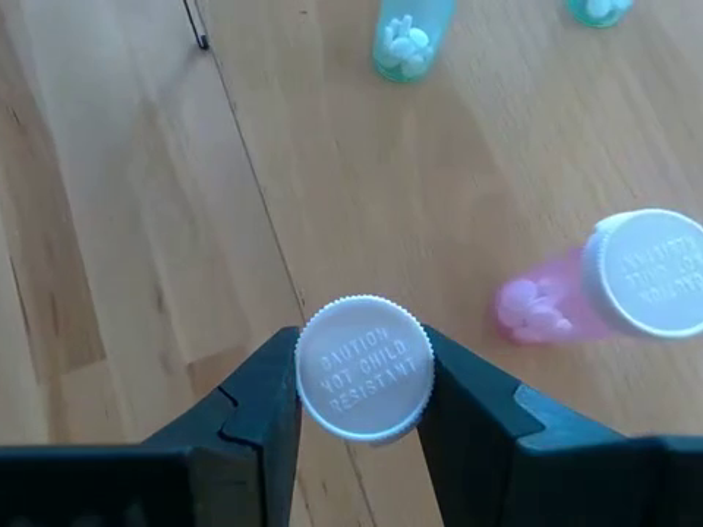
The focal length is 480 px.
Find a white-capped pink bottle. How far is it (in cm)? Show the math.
Location: (645, 284)
Endpoints: (631, 212), (637, 336)
Span in the image = √((637 - 631)² + (336 - 212)²) = 124 px
Real span ≈ 2.5 cm
Distance from the camera = focal length · real span / span in the image = 480 · 2.5 / 124 = 9.7 cm
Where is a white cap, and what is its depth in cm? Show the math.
Location: (365, 356)
Endpoints: (363, 296), (363, 441)
Span in the image = 441 - 296 = 145 px
Real span ≈ 2.6 cm
Distance from the camera = focal length · real span / span in the image = 480 · 2.6 / 145 = 8.6 cm
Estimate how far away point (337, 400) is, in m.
0.086
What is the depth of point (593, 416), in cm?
14.8
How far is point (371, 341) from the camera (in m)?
0.088
